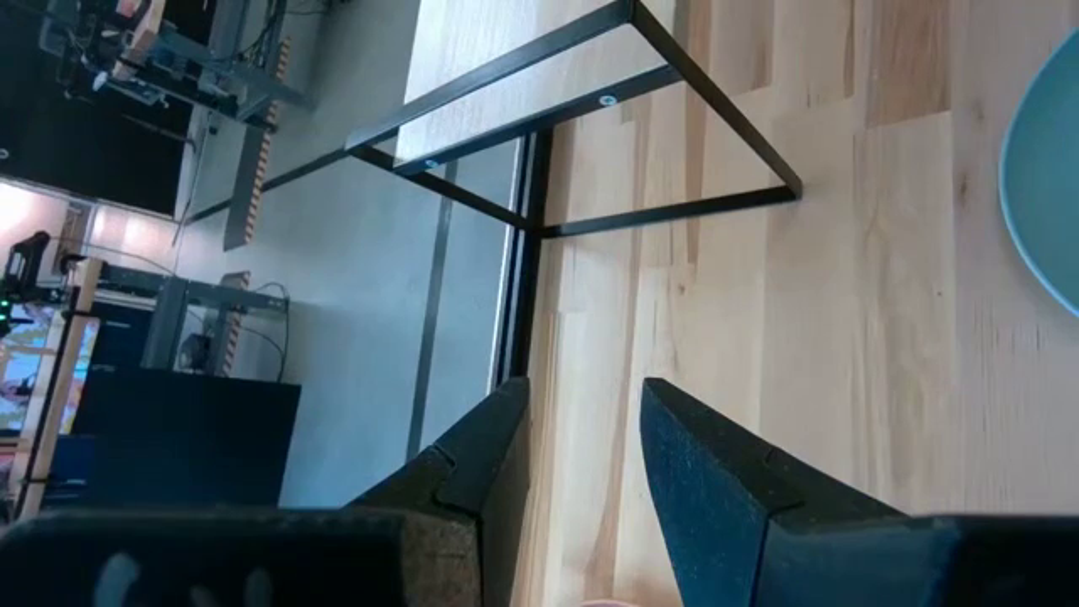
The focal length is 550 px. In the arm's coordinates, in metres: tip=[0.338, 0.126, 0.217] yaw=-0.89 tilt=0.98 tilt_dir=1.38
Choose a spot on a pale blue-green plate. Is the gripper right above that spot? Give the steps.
Pale blue-green plate: pixel (1039, 157)
Going straight down, the gripper lands at: (887, 457)
Offset right in the image ≈ 0.086 m
Offset up in the image ≈ 0.122 m
Image right, in the arm's axes = (cos(yaw), sin(yaw)) = (cos(-0.89), sin(-0.89)) = (0.629, -0.777)
Image up, in the arm's axes = (-sin(yaw), cos(yaw)) = (0.777, 0.629)
Move = offset right * image right + offset up * image up = 0.086 * (0.629, -0.777) + 0.122 * (0.777, 0.629) = (0.149, 0.010) m
New position = tip + move = (0.338, 0.126) + (0.149, 0.010) = (0.487, 0.136) m
Length of the move = sqrt(0.149^2 + 0.010^2) = 0.149 m
Lined up (within 0.02 m)? 0.149 >= 0.02, so no
